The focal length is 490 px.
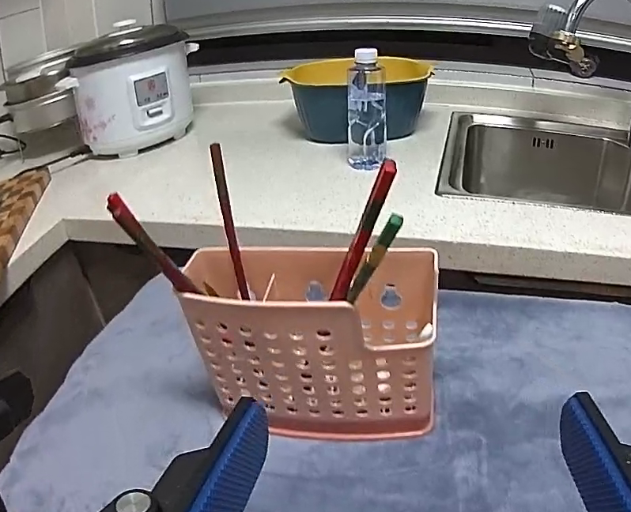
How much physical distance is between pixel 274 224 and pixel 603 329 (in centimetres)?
40.5

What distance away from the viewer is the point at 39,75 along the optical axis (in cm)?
88.1

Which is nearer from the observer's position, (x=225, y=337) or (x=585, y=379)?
(x=225, y=337)

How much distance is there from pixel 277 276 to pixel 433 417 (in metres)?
0.17

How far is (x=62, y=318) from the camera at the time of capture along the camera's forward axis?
0.74 metres

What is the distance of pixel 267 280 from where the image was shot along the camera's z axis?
1.284 feet

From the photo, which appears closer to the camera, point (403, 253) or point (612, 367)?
point (403, 253)

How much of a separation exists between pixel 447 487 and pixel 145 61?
83.5 centimetres

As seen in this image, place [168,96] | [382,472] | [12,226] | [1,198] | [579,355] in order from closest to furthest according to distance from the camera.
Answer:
[382,472] < [579,355] < [12,226] < [1,198] < [168,96]

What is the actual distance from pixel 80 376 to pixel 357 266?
1.200 ft

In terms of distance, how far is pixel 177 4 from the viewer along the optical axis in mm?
1112

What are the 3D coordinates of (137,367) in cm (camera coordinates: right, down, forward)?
(-19.2, 11.4, 48.7)

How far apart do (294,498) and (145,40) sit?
80.6cm

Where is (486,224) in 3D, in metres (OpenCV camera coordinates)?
(0.205, -0.040, 0.565)

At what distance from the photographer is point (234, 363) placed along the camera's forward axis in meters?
0.37

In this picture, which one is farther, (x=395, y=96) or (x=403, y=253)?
(x=395, y=96)

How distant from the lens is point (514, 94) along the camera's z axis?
956mm

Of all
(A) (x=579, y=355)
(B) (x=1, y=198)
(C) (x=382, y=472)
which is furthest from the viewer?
(B) (x=1, y=198)

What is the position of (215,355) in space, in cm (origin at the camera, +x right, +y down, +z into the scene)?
(-7.9, 7.5, 36.9)

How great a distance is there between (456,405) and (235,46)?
1084 millimetres

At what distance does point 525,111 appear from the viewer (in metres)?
0.96

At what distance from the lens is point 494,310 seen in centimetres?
49.7

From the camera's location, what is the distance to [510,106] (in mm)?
969
